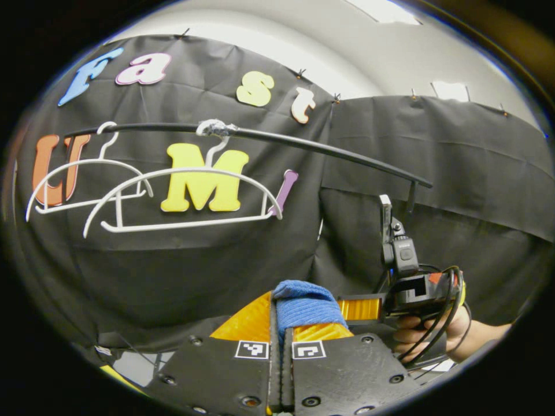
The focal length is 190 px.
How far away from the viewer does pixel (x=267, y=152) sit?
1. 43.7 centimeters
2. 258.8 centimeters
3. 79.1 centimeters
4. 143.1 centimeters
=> 3
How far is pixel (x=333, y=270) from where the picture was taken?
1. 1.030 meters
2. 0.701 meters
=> 1
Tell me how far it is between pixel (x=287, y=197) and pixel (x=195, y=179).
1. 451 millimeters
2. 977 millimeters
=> 1
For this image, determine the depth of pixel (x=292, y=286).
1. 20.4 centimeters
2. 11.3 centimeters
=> 2
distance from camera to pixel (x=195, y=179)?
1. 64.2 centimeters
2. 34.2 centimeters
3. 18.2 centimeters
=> 1
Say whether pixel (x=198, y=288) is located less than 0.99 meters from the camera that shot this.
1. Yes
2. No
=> 1
